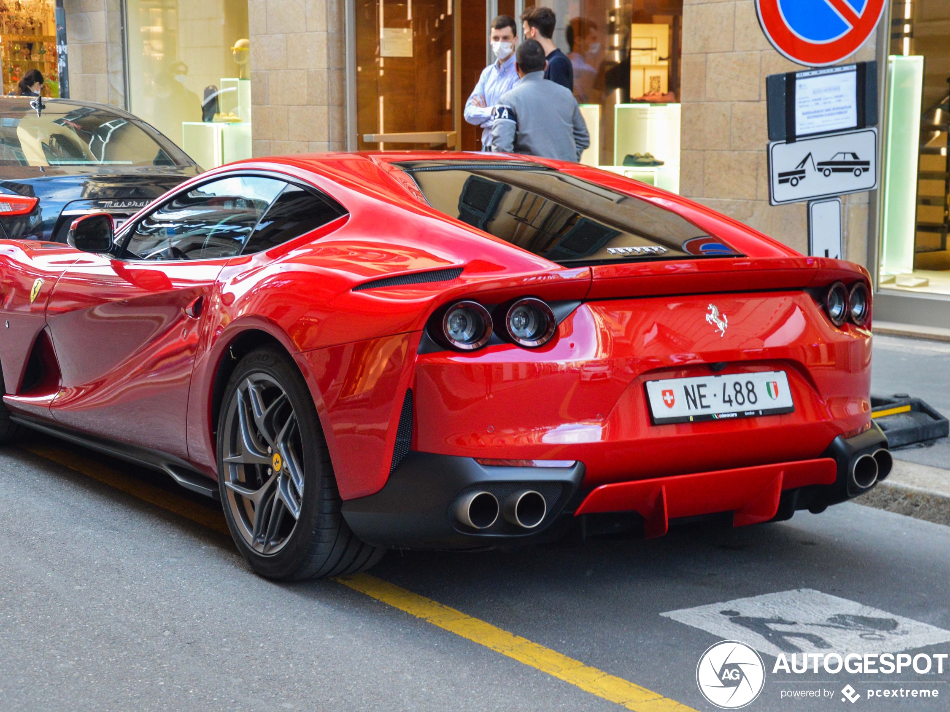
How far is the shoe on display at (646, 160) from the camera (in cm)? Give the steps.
Endpoints: (622, 162), (664, 161)
Physical span ≈ 36.1 cm
Span in pixels = sqrt((664 - 622)^2 + (162 - 161)^2) = 42 px
Focal length ≈ 1300 px
Depth = focal length * physical span / span in pixels = 1300 * 36.1 / 42 = 1117.4 cm
